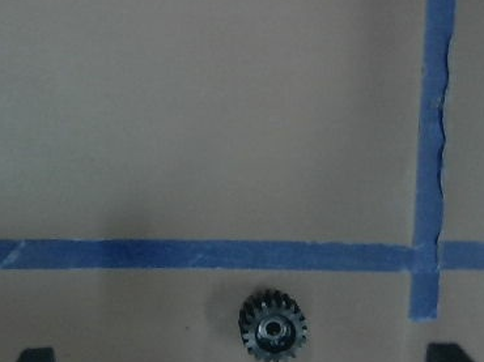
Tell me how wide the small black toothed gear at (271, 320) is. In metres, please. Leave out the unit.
0.019
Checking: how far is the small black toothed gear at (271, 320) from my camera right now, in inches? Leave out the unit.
7.0
